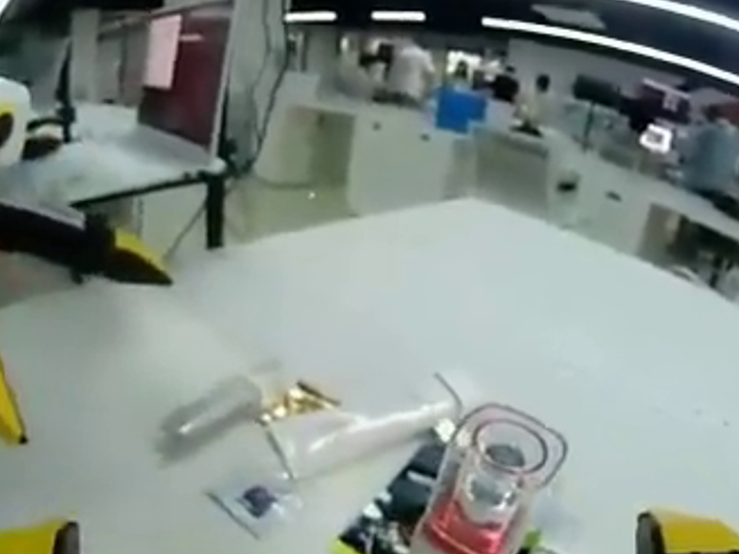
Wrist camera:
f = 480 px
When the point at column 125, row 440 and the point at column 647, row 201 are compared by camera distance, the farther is the point at column 647, row 201.
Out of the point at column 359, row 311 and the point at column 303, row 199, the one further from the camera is the point at column 303, row 199.
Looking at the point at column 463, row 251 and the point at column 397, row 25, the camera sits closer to the point at column 463, row 251.
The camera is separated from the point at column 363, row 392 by 43.4 cm.
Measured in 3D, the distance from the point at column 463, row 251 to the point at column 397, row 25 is 473.3 cm.
